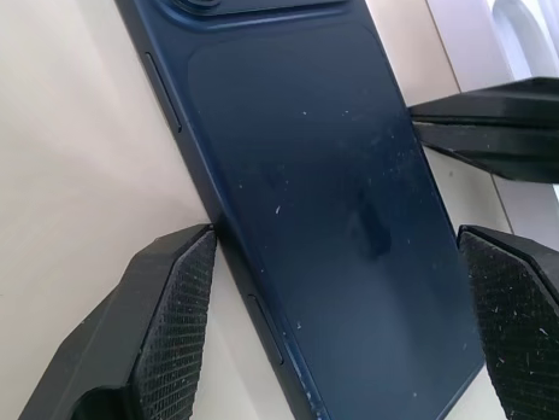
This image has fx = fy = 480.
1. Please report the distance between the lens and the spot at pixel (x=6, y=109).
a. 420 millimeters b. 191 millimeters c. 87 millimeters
c.
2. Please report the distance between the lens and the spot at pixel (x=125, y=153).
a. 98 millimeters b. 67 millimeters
a.
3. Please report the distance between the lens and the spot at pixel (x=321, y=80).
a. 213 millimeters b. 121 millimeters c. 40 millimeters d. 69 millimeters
b.
